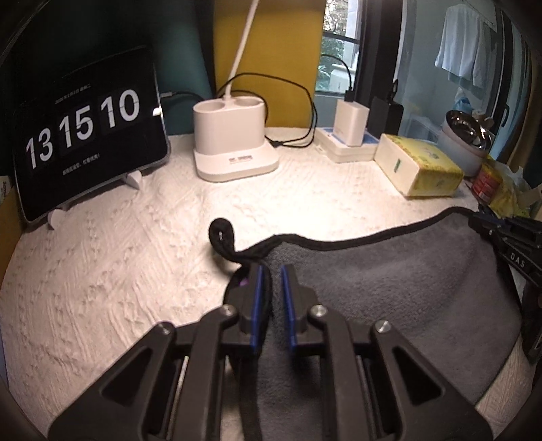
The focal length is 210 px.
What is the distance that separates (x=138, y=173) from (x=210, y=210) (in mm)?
113

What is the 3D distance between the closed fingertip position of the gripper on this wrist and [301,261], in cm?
2.4

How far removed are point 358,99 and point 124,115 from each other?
18.95 inches

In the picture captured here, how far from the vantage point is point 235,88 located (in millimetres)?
230

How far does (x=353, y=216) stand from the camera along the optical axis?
19.6cm

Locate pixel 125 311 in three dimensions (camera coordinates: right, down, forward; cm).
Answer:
(-10.6, 6.7, 11.5)

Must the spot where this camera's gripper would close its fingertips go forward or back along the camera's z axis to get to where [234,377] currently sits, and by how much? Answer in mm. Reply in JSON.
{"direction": "back", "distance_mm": 41}

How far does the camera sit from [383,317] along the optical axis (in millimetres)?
103

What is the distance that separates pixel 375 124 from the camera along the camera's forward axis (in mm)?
280

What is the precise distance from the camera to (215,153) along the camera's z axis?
24.3cm

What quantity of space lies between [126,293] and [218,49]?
28.6cm

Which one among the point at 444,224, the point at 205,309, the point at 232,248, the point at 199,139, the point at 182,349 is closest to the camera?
the point at 182,349

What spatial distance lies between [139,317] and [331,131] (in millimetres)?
324

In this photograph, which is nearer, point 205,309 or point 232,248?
point 205,309

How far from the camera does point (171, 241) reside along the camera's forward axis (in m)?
0.164

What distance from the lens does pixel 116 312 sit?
0.368 feet

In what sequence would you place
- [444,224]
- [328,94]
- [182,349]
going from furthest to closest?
[328,94] → [444,224] → [182,349]

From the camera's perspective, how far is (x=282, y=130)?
0.998ft

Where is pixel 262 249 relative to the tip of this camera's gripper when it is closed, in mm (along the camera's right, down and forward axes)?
(-4, -15, 9)

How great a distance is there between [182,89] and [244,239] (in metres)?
0.226

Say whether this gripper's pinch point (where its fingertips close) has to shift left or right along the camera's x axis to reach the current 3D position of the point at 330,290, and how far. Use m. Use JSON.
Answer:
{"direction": "right", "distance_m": 0.038}

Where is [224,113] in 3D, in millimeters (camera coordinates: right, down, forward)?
(-51, -123, 215)

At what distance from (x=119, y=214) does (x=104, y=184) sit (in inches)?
2.46

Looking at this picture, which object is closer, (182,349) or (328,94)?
(182,349)

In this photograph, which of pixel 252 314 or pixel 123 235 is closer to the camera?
pixel 252 314

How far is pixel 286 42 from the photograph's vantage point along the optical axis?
18.5 cm

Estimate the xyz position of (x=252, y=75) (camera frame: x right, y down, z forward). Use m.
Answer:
(-0.021, -0.184, 0.219)
